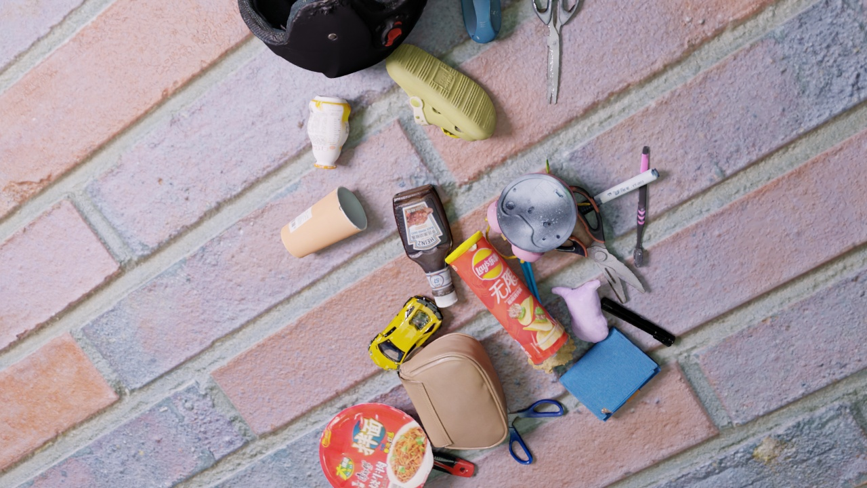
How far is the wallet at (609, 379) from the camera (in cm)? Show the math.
Edge pixels: (582, 403), (639, 348)
Actual span parallel to the image plane ≈ 13.1 cm
Apparent span = √((639 - 582)² + (403 - 348)²) = 79 px
Focal length ≈ 620 px
Distance from the camera = focal length · actual span / apparent span = 620 · 13.1 / 79 = 102.8 cm
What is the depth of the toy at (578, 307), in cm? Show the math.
Edge pixels: (585, 283), (596, 342)
Actual span parallel to the image plane ≈ 9.7 cm
Apparent span = √((596 - 585)² + (342 - 283)²) = 60 px
Distance from the camera = focal length · actual span / apparent span = 620 · 9.7 / 60 = 100.2 cm
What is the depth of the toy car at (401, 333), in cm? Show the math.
Edge pixels: (434, 303), (374, 363)
Actual span parallel to the image plane ≈ 14.1 cm
Apparent span = √((434 - 374)² + (363 - 303)²) = 85 px
Distance from the camera = focal length · actual span / apparent span = 620 · 14.1 / 85 = 102.8 cm
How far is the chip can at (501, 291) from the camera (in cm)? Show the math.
Edge pixels: (461, 243), (563, 364)
Actual span parallel to the image plane ≈ 24.2 cm
Apparent span = √((563 - 461)² + (364 - 243)²) = 158 px
Distance from the camera = focal length · actual span / apparent span = 620 · 24.2 / 158 = 95.0 cm
